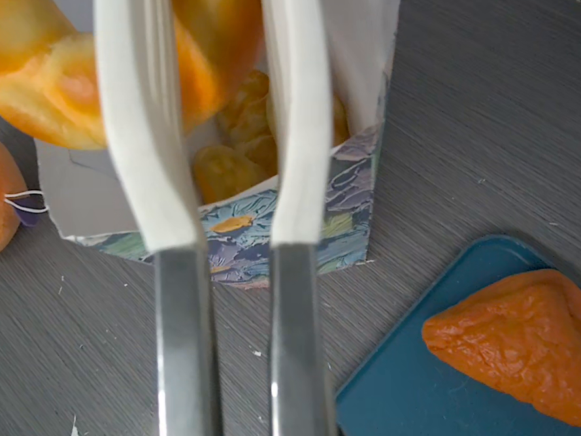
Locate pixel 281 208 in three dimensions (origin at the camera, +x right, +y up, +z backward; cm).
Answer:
(-0.2, 0.1, -6.5)

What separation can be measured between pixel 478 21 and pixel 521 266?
0.221 metres

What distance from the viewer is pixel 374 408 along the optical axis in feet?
1.190

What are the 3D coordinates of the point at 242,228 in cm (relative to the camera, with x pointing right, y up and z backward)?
(-2.2, -0.4, -19.5)

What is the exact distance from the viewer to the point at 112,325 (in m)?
0.408

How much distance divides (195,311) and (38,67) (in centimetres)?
9.2

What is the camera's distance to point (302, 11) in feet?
0.212

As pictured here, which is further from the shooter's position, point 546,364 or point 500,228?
point 500,228

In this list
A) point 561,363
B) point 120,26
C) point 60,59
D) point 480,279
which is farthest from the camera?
point 480,279

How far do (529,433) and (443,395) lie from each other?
0.061m

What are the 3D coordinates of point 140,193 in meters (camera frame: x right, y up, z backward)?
(-0.022, 0.003, -0.061)

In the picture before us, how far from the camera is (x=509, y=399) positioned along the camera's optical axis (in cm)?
35.4

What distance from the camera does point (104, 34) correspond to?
6.1 centimetres

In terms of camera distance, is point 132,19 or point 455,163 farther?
point 455,163

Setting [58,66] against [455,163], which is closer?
[58,66]

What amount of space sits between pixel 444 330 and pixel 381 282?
63 mm

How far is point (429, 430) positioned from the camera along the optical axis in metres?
0.355

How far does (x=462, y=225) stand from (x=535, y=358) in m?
0.112

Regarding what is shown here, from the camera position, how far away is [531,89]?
0.409 meters

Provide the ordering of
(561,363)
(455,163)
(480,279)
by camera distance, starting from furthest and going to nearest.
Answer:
(455,163) > (480,279) > (561,363)

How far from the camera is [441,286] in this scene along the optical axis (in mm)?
377

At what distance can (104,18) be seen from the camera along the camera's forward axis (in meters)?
0.062

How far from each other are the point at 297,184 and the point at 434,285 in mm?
334
